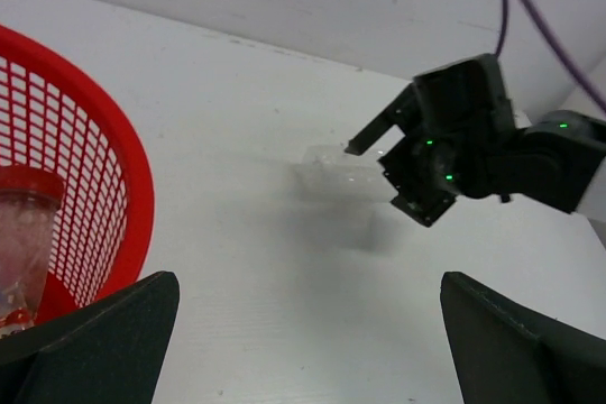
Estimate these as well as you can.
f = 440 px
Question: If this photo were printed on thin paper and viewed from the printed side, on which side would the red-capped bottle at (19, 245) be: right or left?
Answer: left

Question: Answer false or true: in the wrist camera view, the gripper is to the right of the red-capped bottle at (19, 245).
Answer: true

